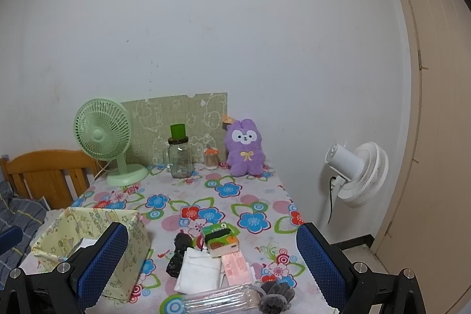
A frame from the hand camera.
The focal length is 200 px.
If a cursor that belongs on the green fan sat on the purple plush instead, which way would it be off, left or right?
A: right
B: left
A
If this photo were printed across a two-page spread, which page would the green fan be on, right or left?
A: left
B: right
A
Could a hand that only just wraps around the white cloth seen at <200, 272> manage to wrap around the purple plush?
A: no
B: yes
A
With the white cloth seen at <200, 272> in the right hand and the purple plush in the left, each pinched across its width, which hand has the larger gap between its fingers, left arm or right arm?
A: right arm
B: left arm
B
